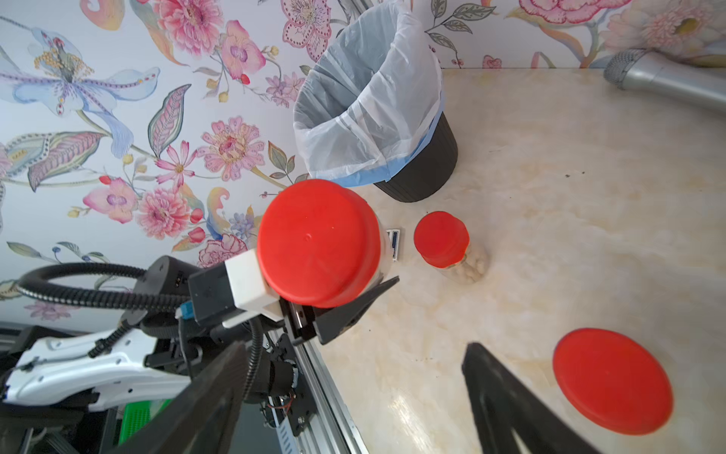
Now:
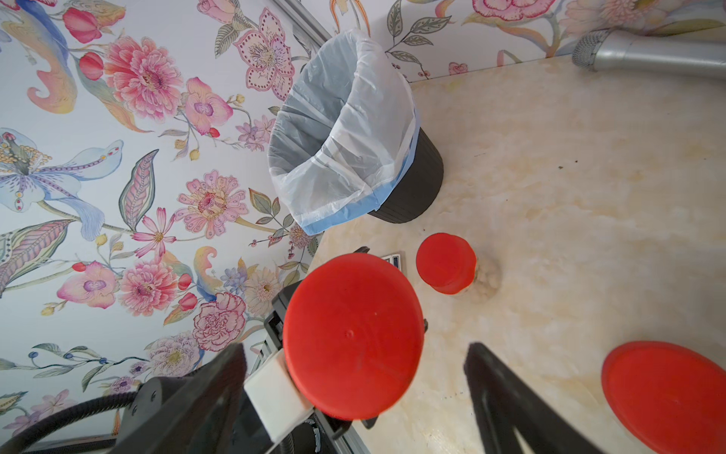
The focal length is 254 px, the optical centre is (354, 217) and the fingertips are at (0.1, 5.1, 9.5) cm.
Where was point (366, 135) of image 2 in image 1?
[391, 106]
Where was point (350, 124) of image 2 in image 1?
[378, 92]
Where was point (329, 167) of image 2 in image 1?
[351, 130]
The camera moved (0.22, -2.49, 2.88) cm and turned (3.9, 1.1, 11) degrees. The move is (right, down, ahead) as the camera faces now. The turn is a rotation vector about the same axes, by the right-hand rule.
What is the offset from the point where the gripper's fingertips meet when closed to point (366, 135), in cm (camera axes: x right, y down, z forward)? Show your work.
In image 1: (391, 106)
Lens distortion: small, but non-square pixels can throw off triangulation
Depth ≈ 31.7 cm
Right of the camera ≈ 1.5 cm
Down from the camera ≈ -9.6 cm
Offset = (right, down, depth) - fingertips = (1.5, -9.6, 31.7) - (0.1, 5.1, 9.5) = (1.4, -14.7, 22.2) cm
Would the fingertips close on that exact spot? no
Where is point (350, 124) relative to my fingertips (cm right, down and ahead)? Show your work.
In image 1: (378, 92)
Lens distortion: small, but non-square pixels can throw off triangulation
Depth ≈ 30.7 cm
Right of the camera ≈ -0.5 cm
Down from the camera ≈ -10.5 cm
Offset = (right, down, depth) - fingertips = (-0.5, -10.5, 30.7) - (0.1, 5.1, 9.5) = (-0.6, -15.6, 21.2) cm
Would the fingertips close on that exact spot? no
